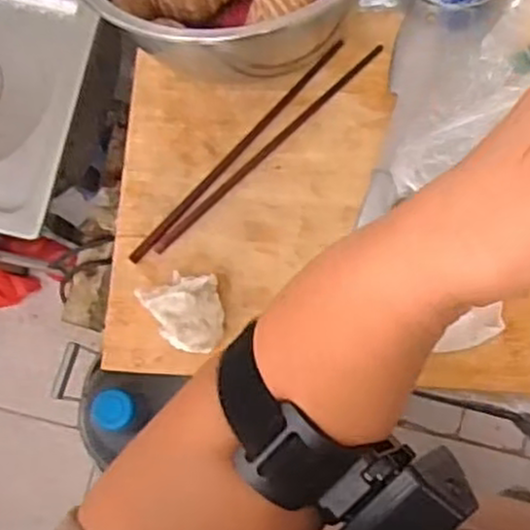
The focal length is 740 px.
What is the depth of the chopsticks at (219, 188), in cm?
60.2
